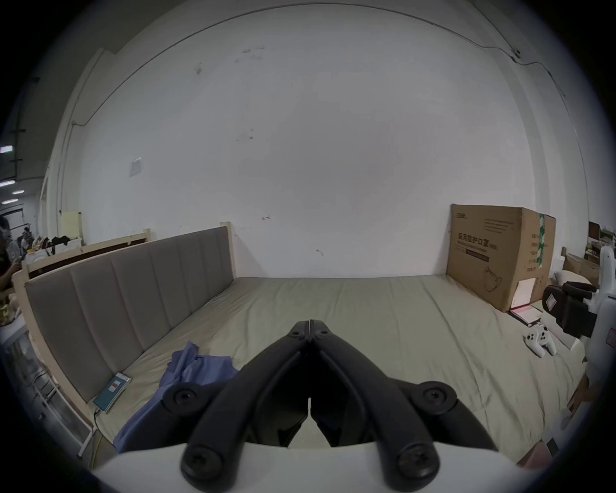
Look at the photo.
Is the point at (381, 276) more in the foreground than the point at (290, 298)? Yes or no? no
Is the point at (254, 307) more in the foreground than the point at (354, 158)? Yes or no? yes
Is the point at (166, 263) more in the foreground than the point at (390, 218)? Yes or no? yes
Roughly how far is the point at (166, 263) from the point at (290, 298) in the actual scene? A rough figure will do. 58cm
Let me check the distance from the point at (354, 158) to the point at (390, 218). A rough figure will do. 43cm
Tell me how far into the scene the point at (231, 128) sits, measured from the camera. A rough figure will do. 100cm
